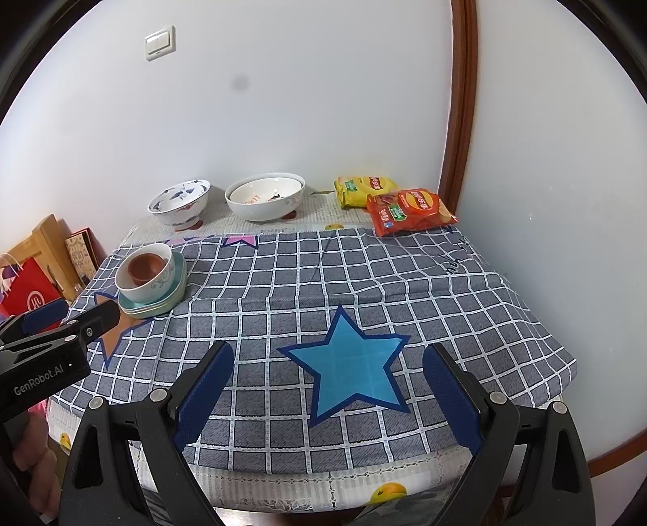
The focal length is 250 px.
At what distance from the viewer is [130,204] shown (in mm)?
595

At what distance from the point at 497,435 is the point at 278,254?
446mm

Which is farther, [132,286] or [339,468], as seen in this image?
[132,286]

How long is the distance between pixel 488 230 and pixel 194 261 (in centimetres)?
71.7

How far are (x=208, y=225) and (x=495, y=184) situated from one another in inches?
28.94

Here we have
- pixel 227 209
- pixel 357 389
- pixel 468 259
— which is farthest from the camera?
pixel 227 209

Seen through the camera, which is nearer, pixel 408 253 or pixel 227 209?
pixel 408 253

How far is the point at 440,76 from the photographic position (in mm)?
478

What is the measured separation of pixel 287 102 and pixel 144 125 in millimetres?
415

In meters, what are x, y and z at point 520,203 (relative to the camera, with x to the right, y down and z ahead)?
(0.442, -0.167, 0.432)

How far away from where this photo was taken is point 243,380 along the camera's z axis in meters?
0.280

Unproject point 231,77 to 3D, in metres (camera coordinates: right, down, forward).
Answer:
(-0.243, -0.494, 0.441)

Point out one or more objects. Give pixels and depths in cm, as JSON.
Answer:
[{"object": "blue star", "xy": [347, 364], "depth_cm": 30.0}]

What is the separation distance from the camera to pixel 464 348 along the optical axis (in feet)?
0.999

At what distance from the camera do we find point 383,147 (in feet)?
2.043

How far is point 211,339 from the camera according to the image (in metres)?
0.326

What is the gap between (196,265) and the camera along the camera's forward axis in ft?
1.451

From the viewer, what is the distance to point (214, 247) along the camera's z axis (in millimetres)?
473
